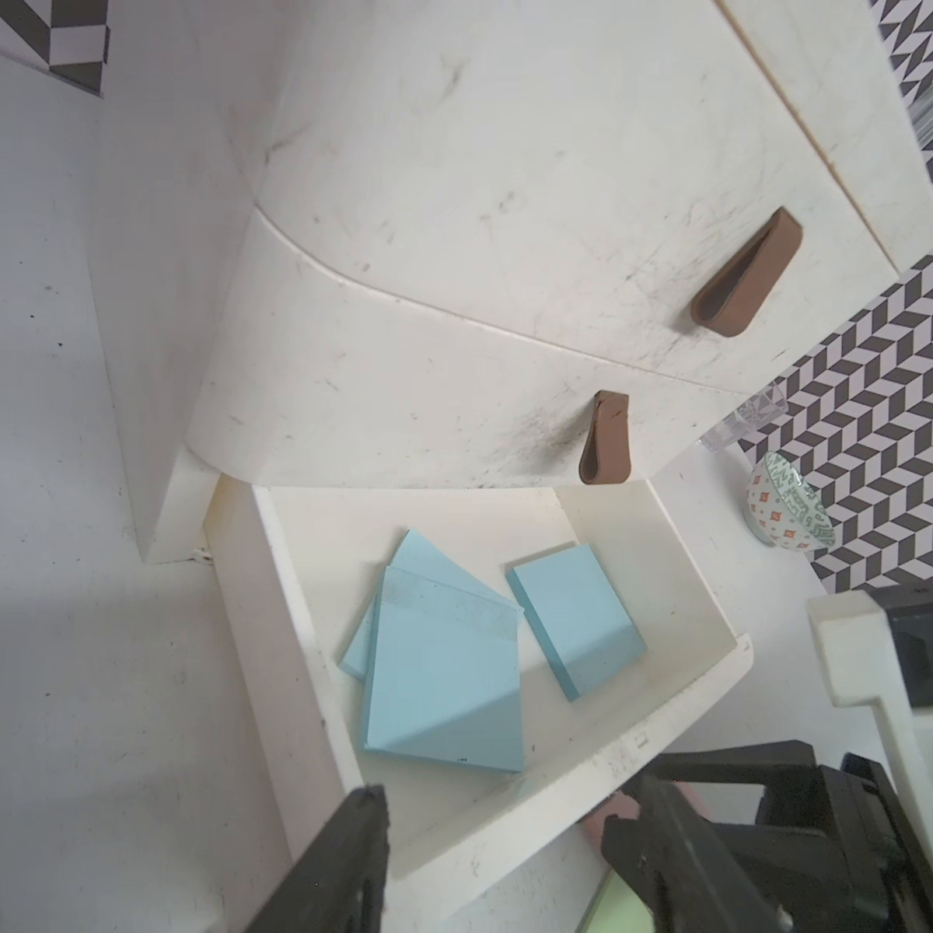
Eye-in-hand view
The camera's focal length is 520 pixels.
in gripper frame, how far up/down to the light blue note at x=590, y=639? Down: 12.3 cm.
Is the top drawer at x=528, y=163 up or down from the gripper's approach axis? Up.
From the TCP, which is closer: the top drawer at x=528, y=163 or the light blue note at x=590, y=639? The top drawer.
